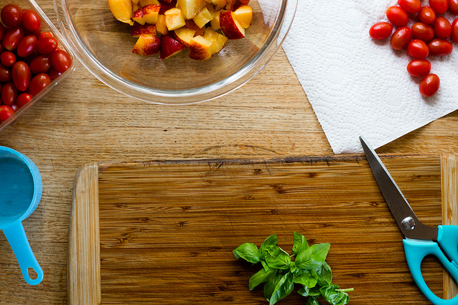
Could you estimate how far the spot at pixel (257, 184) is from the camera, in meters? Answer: 0.451 meters
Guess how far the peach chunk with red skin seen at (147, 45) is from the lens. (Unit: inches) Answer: 16.2 inches
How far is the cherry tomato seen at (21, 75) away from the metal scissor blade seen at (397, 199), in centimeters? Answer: 35.4 centimeters
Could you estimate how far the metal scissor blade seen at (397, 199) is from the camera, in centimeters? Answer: 44.9 centimeters
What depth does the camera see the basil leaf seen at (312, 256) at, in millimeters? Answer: 419 millimeters
